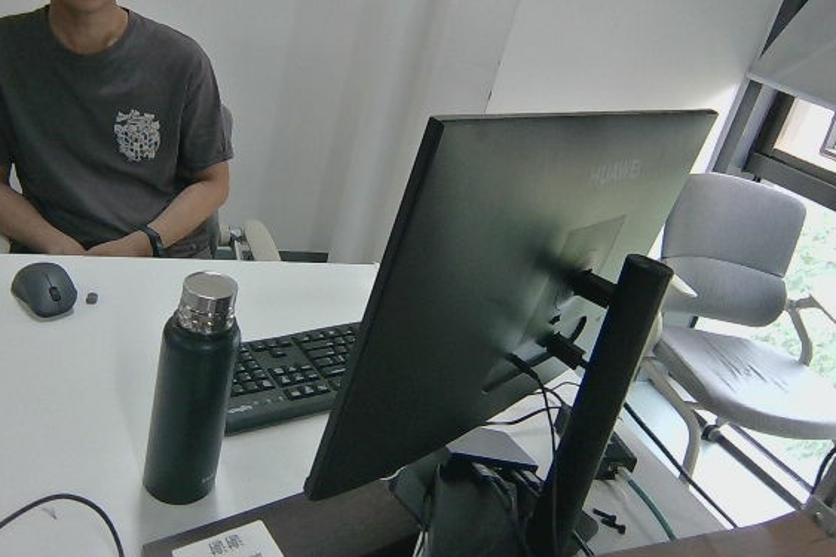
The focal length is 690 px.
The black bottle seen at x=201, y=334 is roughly 64 millimetres across.
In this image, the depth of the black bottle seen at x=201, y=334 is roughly 604 millimetres.
